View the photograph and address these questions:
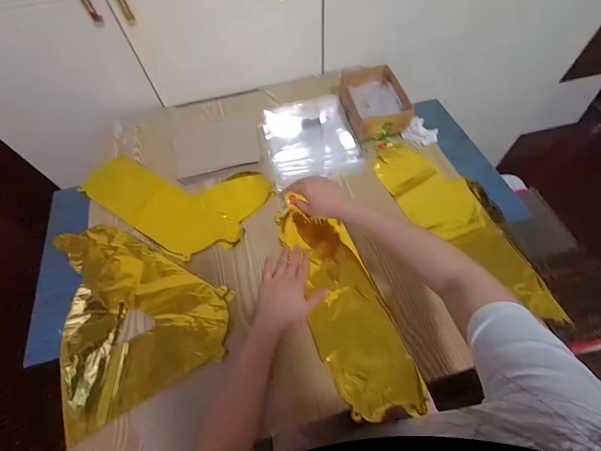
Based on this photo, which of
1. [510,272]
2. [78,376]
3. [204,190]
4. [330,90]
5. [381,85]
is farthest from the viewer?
[330,90]

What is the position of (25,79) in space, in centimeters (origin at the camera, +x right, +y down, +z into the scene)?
(-77.3, -41.2, 84.6)

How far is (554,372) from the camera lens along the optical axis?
26.0 centimetres

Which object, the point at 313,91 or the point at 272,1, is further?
the point at 313,91

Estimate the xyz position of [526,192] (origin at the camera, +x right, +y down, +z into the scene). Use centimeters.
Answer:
(67.5, -9.7, 89.6)

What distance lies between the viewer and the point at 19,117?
2.800 ft

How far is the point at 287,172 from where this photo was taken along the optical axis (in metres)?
0.688

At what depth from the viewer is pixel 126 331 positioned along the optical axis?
1.724ft

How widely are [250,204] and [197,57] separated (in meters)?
0.438

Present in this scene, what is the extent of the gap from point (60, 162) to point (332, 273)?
0.936m

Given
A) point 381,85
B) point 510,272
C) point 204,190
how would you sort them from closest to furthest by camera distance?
point 510,272 → point 204,190 → point 381,85

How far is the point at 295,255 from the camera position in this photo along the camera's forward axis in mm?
581

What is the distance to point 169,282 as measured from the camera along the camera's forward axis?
560 millimetres

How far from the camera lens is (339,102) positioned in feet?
2.645

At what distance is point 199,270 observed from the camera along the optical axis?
0.577 meters

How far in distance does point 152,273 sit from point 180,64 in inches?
21.48

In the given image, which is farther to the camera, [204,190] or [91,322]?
[204,190]

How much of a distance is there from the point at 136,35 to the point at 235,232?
517 mm

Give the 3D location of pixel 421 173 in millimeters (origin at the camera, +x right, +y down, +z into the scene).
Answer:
(271, -115, 672)

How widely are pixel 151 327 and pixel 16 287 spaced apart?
64.0cm

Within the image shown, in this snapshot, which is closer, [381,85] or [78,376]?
[78,376]

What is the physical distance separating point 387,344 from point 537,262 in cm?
67.2

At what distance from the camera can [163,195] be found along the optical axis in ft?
2.203
